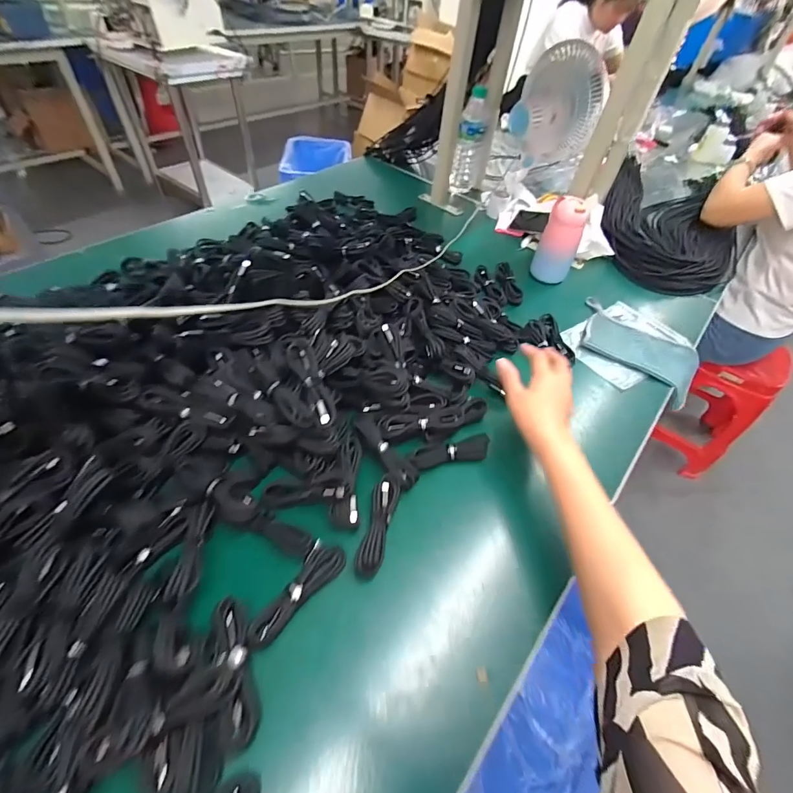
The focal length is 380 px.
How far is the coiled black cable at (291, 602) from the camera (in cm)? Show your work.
Edge pixels: (338, 546), (252, 650)
Actual size ≈ 13.5 cm
Size in pixels = √((338 − 252)² + (650 − 546)²) = 135 px
Depth = focal length × actual size / size in pixels = 380 × 13.5 / 135 = 38.0 cm
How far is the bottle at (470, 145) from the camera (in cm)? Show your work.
Edge pixels: (480, 83), (460, 193)
Actual size ≈ 27.8 cm
Size in pixels = √((480 − 460)² + (193 − 83)²) = 112 px
Depth = focal length × actual size / size in pixels = 380 × 27.8 / 112 = 94.3 cm
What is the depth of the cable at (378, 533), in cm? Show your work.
Edge pixels: (393, 475), (363, 580)
Actual size ≈ 12.2 cm
Size in pixels = √((393 − 363)² + (580 − 475)²) = 109 px
Depth = focal length × actual size / size in pixels = 380 × 12.2 / 109 = 42.5 cm
